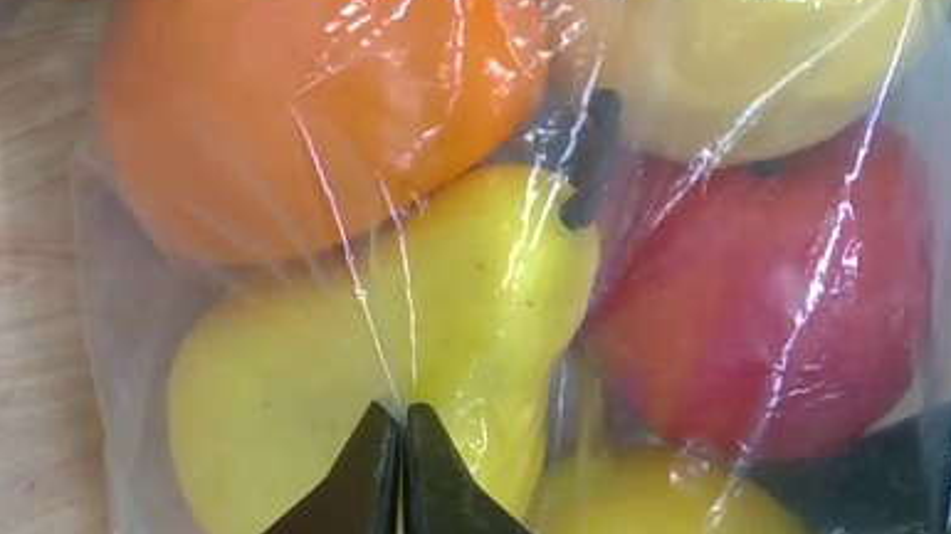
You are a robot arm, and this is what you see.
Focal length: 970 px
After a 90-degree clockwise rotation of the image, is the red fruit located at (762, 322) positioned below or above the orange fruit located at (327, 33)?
Below
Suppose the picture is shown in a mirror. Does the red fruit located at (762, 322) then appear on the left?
Yes
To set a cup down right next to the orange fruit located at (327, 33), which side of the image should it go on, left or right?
Left
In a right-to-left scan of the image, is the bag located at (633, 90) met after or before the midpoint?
Before
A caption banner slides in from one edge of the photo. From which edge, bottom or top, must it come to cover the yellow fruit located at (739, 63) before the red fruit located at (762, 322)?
Top
